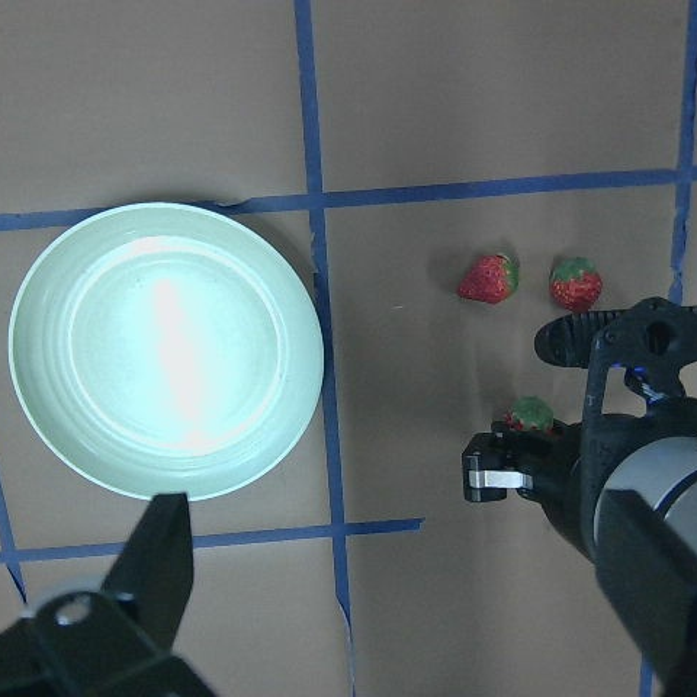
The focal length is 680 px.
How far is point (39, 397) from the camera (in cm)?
44.0
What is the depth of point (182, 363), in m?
0.450
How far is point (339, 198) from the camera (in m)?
0.432
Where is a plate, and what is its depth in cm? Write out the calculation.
Location: (166, 341)
Edge pixels: (9, 351), (323, 351)
Span in pixels = 323 - 9 = 314 px
Real span ≈ 19.7 cm
Distance from the camera = focal length · real span / span in pixels = 680 · 19.7 / 314 = 42.7 cm
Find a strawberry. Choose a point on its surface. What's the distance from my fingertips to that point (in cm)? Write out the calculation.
Where the fingertips would meet: pixel (393, 511), depth ≈ 15.9 cm
Strawberry: pixel (575, 283), depth ≈ 42.6 cm
Forward = object depth - fingertip depth = 42.6 - 15.9 = 26.7 cm
Right of the fingertips ≈ 13.4 cm
Down from the fingertips ≈ -7.8 cm
Straight-line distance = √(forward² + right² + down²) = √(26.7² + 13.4² + (-7.8)²) = 30.9 cm
